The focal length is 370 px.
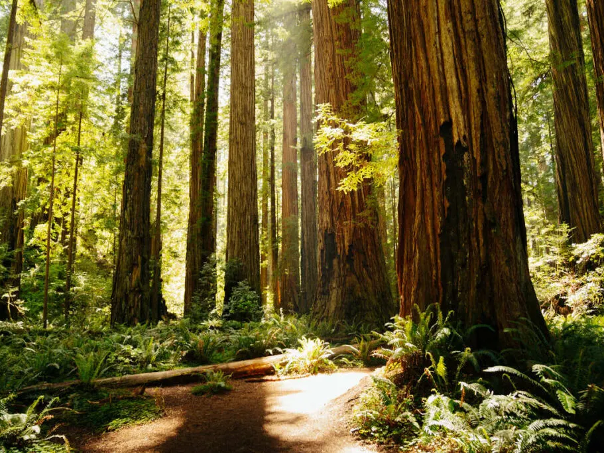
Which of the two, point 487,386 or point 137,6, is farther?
point 137,6

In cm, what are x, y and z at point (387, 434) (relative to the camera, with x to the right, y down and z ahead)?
(68, 165, 293)

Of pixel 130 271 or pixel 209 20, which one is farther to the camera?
pixel 130 271

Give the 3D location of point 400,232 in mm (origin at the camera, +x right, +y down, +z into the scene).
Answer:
(1109, 67, 4177)

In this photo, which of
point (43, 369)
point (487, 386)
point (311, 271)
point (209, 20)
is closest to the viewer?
point (487, 386)

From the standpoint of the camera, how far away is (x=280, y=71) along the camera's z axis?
53.4 ft

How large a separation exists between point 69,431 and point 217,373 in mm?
2014

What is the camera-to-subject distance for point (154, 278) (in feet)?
33.5

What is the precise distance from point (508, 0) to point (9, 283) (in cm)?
1989

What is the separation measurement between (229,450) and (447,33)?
4.42m

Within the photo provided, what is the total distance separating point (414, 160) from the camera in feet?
13.3

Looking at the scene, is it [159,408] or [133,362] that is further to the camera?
[133,362]

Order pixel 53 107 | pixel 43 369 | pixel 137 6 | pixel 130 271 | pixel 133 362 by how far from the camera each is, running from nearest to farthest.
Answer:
1. pixel 43 369
2. pixel 133 362
3. pixel 130 271
4. pixel 53 107
5. pixel 137 6

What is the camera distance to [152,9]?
378 inches

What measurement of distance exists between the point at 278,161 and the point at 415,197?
23.6 m

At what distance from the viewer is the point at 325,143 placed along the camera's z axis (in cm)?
508

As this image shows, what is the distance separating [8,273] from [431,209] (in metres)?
12.6

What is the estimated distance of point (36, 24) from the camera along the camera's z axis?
7.81m

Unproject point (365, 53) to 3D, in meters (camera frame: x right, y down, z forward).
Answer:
(1.25, -3.41, 7.27)

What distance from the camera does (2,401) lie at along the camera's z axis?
309 cm

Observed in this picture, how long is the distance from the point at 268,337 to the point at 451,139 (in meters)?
4.54

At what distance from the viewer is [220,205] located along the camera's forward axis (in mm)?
44418

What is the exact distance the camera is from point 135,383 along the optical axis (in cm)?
468
